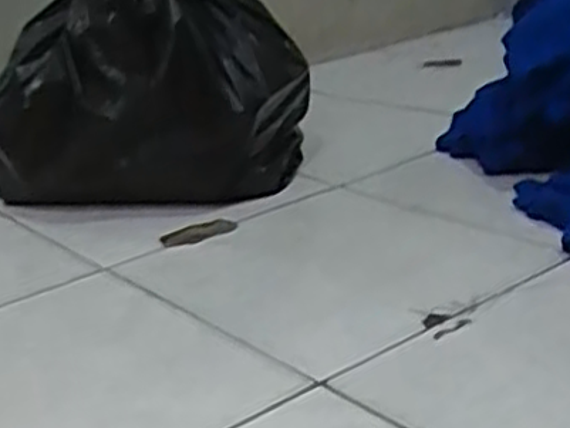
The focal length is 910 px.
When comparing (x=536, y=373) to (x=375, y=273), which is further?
(x=375, y=273)

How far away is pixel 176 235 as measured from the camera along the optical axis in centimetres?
122.2

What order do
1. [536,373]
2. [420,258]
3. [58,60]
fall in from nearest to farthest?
[536,373], [420,258], [58,60]

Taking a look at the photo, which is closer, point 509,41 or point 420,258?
point 420,258

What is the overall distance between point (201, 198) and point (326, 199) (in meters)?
0.237

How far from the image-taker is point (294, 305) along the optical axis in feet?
3.149

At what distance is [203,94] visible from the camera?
142.7 centimetres

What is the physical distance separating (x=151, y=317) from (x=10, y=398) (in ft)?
0.601

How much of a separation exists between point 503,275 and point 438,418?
29.4 cm

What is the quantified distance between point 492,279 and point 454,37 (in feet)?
4.089

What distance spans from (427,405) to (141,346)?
28.8cm

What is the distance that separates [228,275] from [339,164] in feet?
2.245

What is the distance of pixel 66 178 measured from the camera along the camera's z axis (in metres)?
1.311

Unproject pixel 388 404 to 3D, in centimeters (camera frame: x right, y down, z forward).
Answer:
(9.0, 16.6, 81.3)

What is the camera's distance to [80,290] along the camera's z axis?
1.066m

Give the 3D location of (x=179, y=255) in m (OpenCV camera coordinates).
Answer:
(-0.133, 0.052, 1.149)

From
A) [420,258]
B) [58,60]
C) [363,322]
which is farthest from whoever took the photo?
[58,60]

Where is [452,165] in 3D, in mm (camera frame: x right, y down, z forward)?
(255, -74, 1412)

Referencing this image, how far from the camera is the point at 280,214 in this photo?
4.105 feet

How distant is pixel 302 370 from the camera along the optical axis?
85.9 centimetres

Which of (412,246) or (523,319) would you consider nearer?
(523,319)

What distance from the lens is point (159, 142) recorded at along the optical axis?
1.309 meters

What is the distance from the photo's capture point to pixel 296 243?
3.584 ft
